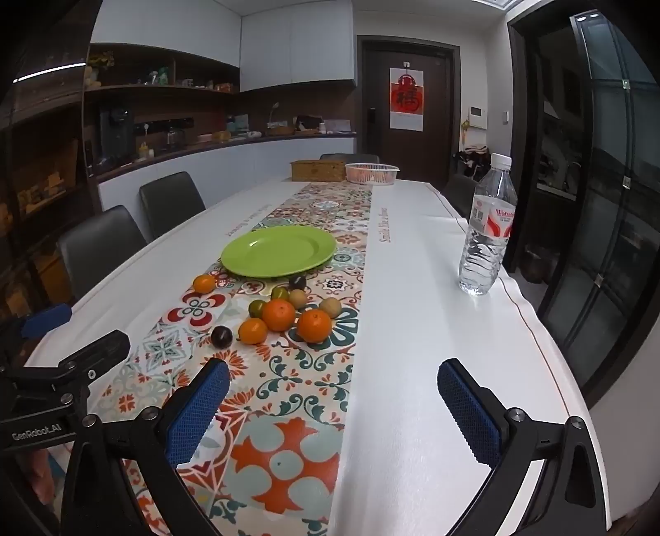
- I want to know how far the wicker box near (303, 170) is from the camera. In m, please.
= 1.161
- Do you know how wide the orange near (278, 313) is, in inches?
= 1.6
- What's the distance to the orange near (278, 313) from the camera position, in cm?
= 29.8
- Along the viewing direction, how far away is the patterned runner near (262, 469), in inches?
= 6.5
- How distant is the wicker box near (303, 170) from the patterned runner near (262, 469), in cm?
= 122.9
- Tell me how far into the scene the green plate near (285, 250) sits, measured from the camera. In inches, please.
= 19.6
